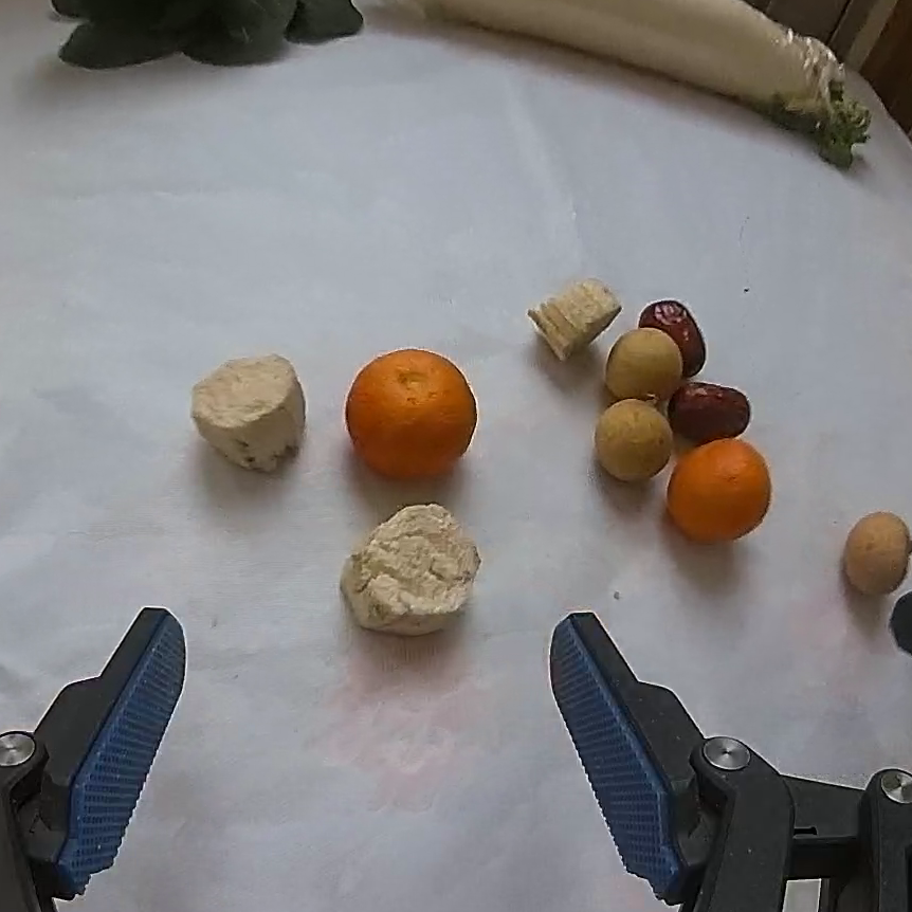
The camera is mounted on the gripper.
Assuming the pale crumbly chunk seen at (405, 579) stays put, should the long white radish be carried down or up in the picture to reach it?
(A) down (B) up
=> (A) down
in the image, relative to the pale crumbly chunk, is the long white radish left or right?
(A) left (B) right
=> (B) right
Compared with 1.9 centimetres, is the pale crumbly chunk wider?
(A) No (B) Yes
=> (B) Yes
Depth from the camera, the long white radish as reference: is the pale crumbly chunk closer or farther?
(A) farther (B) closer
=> (B) closer
